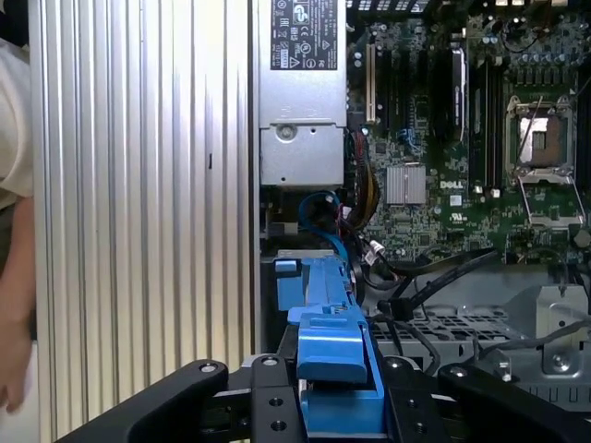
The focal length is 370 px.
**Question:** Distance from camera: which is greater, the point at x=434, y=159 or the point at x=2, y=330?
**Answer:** Farther: the point at x=2, y=330

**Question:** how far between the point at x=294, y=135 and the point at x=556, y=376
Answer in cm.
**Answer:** Estimated: 33.4 cm.

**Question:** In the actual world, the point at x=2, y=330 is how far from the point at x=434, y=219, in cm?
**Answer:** I get 61.1 cm.

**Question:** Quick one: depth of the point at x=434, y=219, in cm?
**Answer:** Close to 41.8 cm.

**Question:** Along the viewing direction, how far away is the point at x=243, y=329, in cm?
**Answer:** Looks like 44.5 cm.

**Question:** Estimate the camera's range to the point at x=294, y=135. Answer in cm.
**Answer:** About 27.3 cm.

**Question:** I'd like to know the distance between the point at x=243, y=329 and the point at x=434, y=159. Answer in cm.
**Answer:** About 30.3 cm apart.

